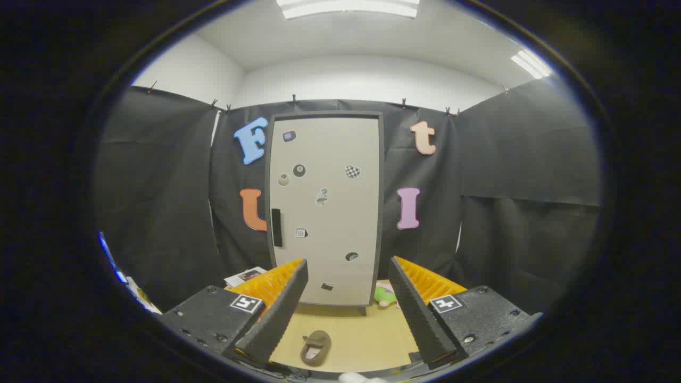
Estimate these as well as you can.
The shoe cabinet @ 326,210 is at a depth of 0.545 m.
Pixel 342,109 is at a depth of 1.051 m.
Pixel 367,294 is at a depth of 0.570 m.
Pixel 280,120 is at a depth of 0.529 m.
Pixel 457,185 is at a depth of 1.095 m.
Pixel 390,200 is at a depth of 1.082 m.
